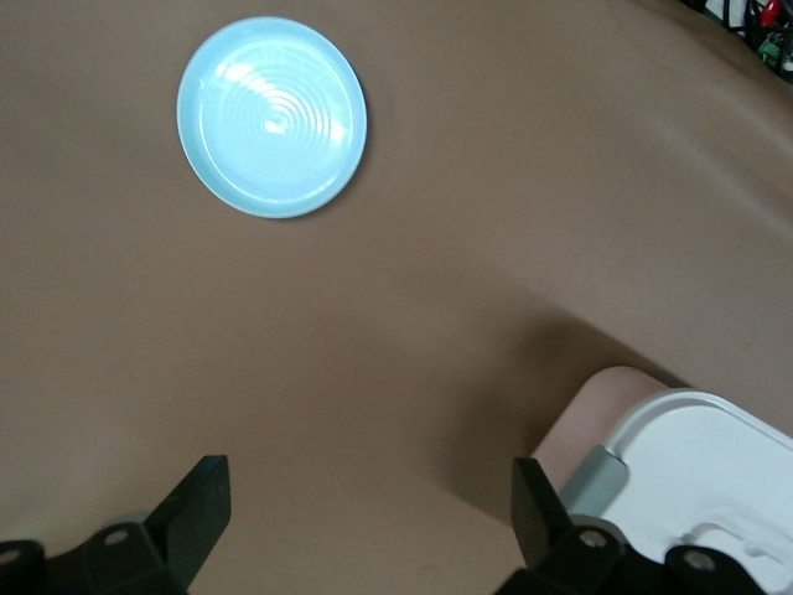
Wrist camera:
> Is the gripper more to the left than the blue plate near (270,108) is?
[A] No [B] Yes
A
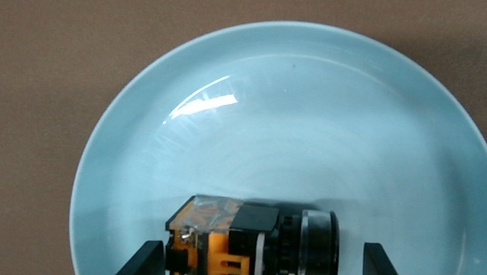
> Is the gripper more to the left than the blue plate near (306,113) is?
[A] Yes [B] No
A
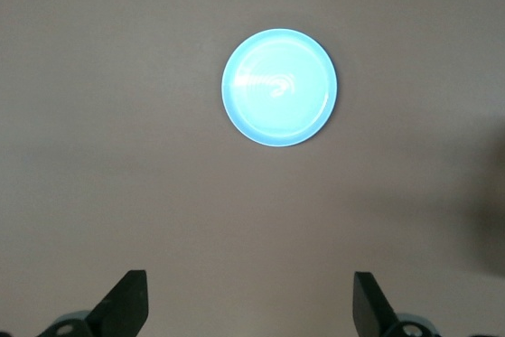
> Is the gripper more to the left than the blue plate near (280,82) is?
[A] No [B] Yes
B
